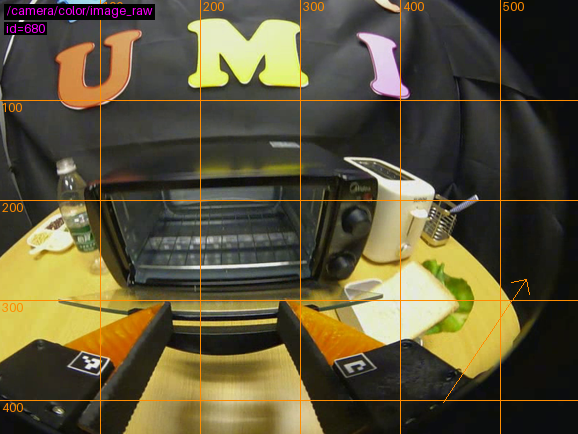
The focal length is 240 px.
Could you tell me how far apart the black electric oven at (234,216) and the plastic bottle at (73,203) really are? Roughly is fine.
276 millimeters.
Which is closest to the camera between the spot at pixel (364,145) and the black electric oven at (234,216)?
The black electric oven at (234,216).
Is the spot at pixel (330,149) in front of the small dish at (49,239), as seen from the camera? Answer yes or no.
No.
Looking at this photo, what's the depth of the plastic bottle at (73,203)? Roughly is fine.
214 millimeters.
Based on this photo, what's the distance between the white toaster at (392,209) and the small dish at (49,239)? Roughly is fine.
654 millimeters.
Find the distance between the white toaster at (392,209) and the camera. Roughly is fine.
319 millimeters.
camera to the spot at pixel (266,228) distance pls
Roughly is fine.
388 millimeters.
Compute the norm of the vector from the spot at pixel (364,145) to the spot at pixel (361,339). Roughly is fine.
676 millimeters.
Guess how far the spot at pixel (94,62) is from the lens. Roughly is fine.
326 millimeters.
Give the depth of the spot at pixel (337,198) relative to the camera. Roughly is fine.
234 millimeters.
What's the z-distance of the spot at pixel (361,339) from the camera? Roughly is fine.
102 millimeters.
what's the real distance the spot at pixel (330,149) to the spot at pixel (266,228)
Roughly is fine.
383 millimeters.
